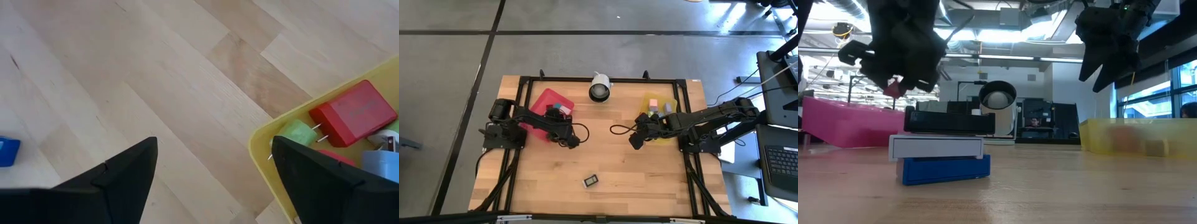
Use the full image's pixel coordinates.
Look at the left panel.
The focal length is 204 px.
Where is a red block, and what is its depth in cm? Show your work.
Pixel: (354, 113)
Edges: (341, 93), (365, 136)
Apparent size = √((365 - 341)² + (136 - 93)²) = 49 px
Actual size ≈ 4.5 cm
Depth = focal length · actual size / apparent size = 204 · 4.5 / 49 = 18.7 cm
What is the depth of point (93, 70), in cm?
27.0
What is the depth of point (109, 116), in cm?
25.5
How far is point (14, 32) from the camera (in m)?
0.298
